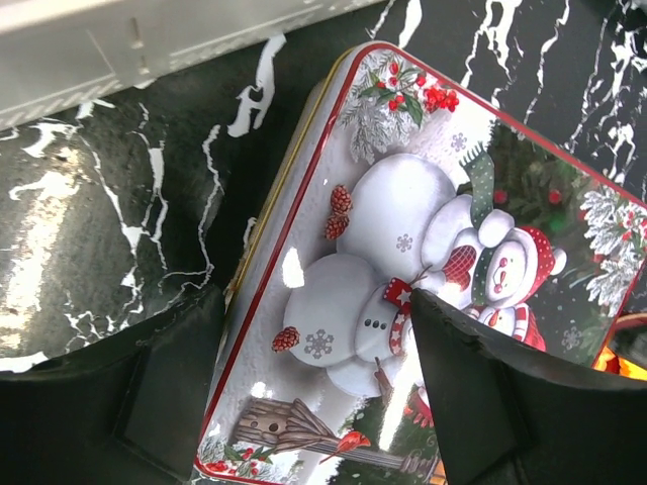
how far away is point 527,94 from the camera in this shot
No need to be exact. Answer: 23cm.
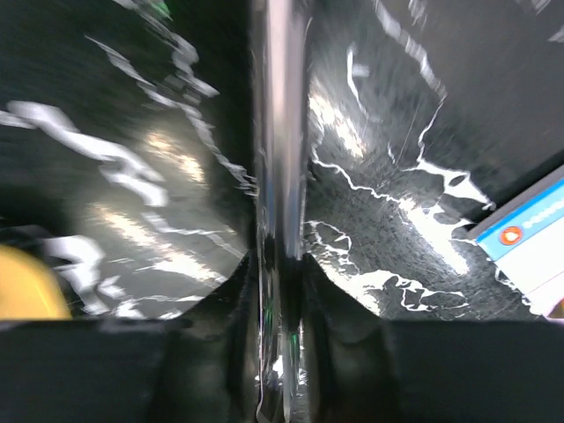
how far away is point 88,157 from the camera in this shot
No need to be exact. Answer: 12cm.
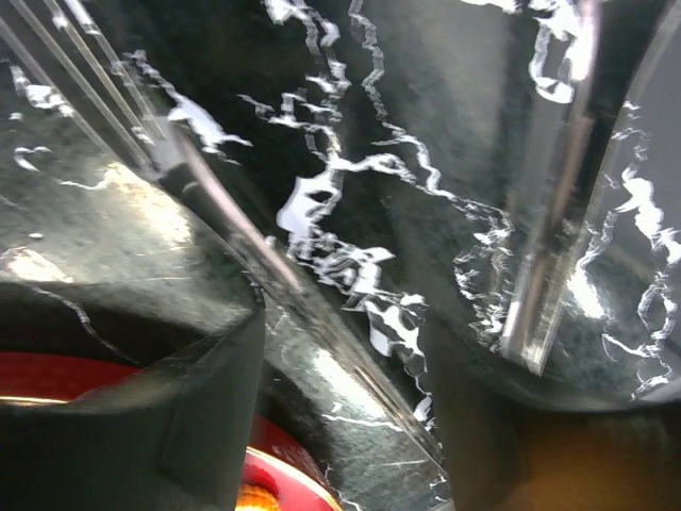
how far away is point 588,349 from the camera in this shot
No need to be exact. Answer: 20cm.
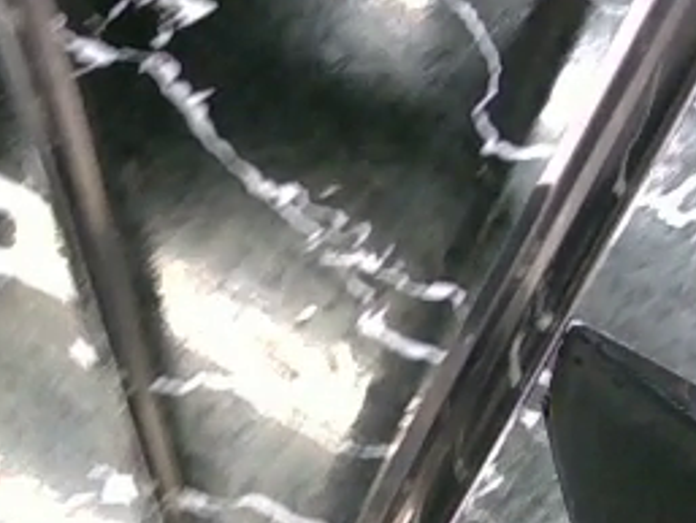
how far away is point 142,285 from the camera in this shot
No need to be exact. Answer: 15cm.
